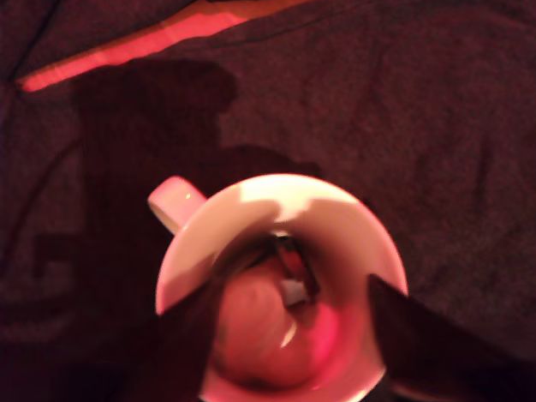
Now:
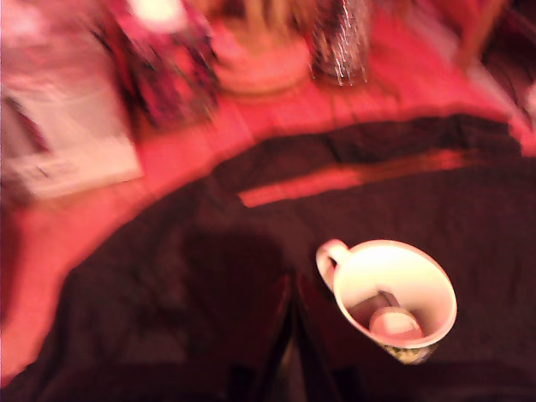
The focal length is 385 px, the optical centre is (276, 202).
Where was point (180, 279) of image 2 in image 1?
out of view
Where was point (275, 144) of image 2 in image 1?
out of view
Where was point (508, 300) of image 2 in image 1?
[469, 211]
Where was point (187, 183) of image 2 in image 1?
out of view
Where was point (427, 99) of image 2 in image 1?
out of view
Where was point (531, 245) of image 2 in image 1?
[502, 115]
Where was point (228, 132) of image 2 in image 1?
out of view
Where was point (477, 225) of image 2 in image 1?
[426, 90]
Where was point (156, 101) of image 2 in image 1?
out of view
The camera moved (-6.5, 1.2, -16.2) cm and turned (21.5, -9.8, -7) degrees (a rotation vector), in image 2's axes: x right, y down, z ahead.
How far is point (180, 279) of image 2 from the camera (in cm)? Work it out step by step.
In image 1: out of view, so can't triangulate
Depth ≈ 35.8 cm
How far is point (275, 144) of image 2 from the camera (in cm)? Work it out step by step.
In image 1: out of view, so can't triangulate
Depth ≈ 46.4 cm
